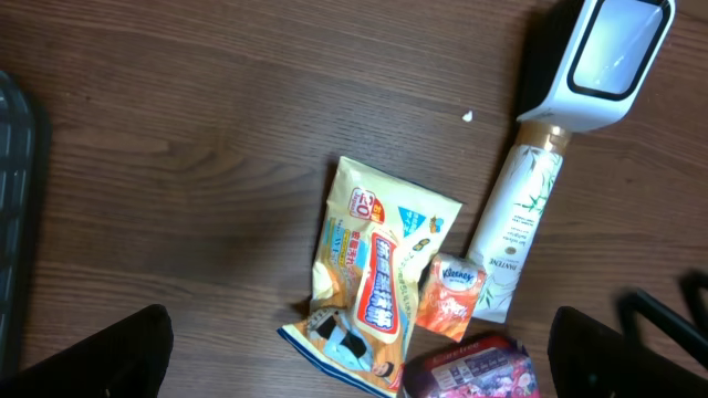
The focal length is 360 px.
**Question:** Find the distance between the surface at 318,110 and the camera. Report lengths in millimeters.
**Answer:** 344 millimeters

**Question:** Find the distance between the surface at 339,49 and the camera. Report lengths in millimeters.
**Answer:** 343 millimeters

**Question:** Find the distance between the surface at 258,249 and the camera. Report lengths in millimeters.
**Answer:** 346 millimeters

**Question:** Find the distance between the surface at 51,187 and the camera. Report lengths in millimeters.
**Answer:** 308 millimeters

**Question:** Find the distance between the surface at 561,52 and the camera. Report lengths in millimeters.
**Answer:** 311 millimeters

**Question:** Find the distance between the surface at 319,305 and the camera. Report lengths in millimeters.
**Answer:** 345 millimeters

